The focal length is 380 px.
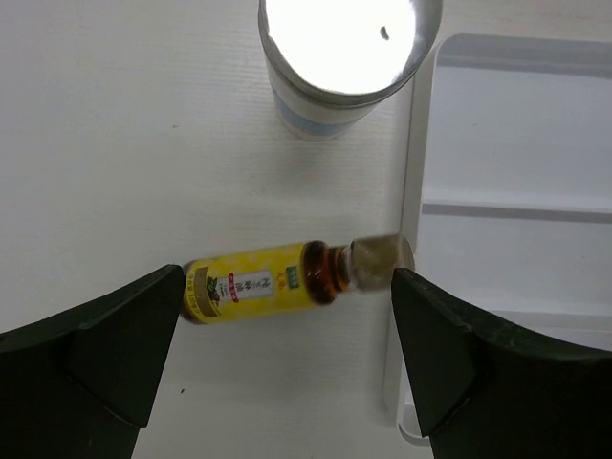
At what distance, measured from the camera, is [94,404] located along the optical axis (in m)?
0.088

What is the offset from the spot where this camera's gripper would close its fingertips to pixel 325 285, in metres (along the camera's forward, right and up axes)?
(0.051, 0.020, -0.011)

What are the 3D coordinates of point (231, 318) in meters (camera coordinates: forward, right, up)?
(0.229, -0.041, -0.052)

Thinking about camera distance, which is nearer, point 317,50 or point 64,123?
point 317,50

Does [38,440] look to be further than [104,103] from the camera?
No

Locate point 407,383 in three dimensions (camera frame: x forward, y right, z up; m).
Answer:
(0.280, 0.082, -0.113)

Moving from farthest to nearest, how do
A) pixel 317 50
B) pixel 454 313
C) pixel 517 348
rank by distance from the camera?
pixel 317 50, pixel 454 313, pixel 517 348

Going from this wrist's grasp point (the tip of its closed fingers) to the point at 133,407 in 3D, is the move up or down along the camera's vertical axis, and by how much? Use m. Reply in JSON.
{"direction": "down", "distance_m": 0.034}

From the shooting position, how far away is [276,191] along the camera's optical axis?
0.885 ft

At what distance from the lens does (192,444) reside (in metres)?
0.298

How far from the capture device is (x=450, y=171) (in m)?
0.267

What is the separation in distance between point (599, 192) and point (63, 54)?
39.0 centimetres

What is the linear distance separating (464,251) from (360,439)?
170 mm

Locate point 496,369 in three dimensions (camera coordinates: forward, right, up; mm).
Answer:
(69, 37, -25)

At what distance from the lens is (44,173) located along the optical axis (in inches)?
10.40

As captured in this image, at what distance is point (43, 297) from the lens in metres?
0.277

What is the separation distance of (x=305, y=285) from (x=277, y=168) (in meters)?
0.100

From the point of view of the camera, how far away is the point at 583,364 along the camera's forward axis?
4.7cm

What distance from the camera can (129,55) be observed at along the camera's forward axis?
0.254m

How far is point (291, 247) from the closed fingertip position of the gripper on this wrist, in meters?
0.073

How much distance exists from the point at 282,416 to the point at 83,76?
29.0 cm

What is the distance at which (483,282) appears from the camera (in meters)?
0.278

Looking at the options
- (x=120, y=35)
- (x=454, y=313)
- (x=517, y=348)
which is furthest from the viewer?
(x=120, y=35)

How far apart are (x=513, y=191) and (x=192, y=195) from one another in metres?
0.232

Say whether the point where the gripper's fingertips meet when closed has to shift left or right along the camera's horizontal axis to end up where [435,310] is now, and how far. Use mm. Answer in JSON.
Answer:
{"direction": "right", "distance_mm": 42}

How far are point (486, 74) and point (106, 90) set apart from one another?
26.3cm
